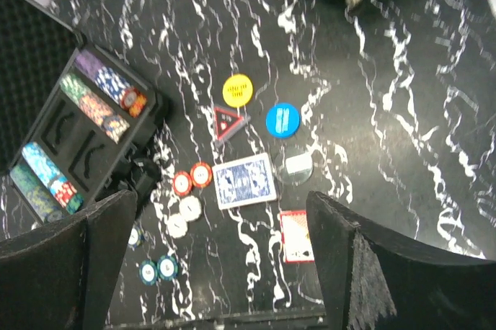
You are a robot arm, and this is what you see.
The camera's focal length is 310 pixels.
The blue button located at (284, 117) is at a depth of 457mm.
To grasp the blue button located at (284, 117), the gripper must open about 49mm.
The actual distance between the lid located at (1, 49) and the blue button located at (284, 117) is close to 534mm.
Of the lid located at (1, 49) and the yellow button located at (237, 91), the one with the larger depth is the lid.
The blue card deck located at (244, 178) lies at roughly 459mm from the camera.
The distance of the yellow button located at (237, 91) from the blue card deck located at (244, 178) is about 138mm.
